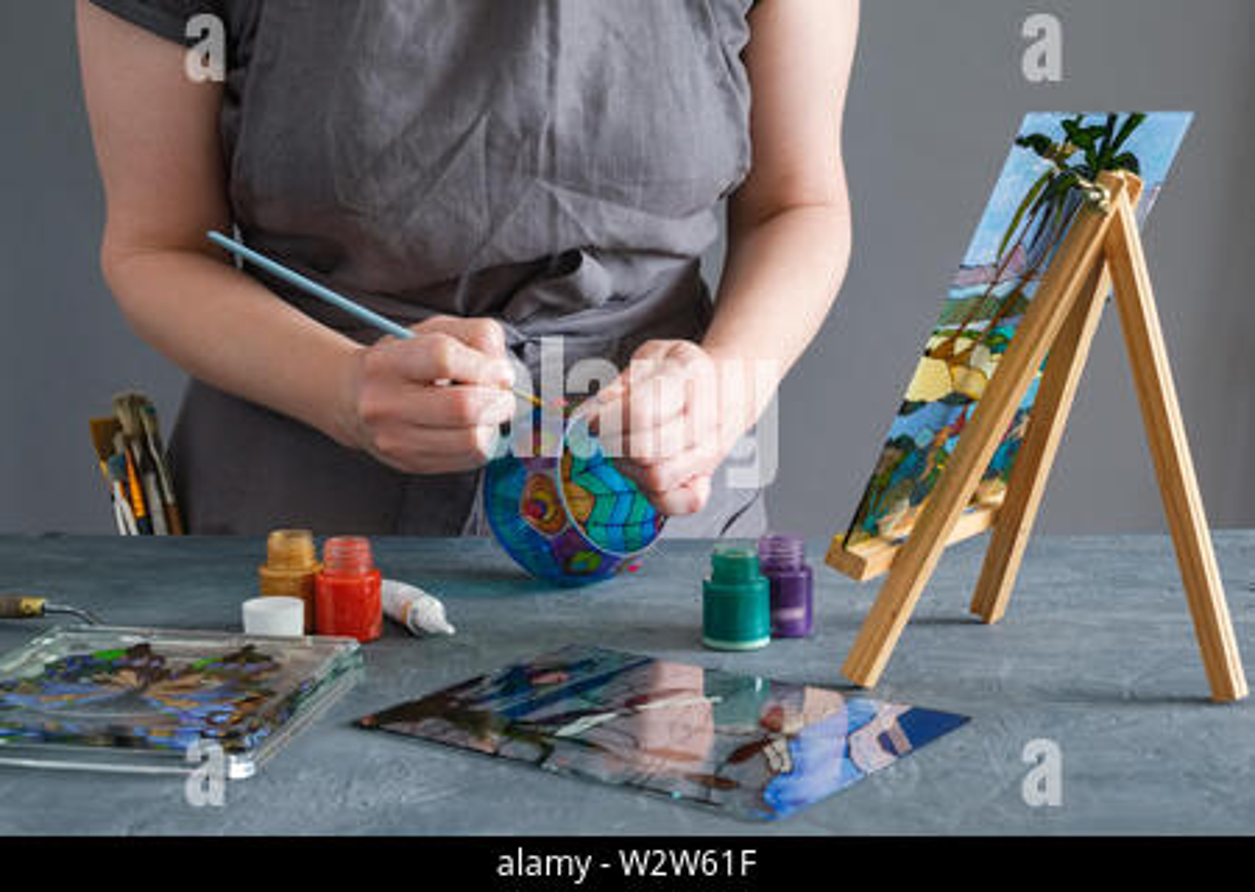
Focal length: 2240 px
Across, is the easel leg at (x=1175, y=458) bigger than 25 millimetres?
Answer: no
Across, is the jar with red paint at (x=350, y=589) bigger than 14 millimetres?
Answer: yes
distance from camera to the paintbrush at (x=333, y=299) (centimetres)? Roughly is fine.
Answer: 104 centimetres
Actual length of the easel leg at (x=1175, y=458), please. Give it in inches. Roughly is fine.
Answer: 9 inches
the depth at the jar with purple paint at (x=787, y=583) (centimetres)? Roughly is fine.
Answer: 104 centimetres
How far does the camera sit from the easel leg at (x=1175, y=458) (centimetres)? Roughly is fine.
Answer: 97 centimetres
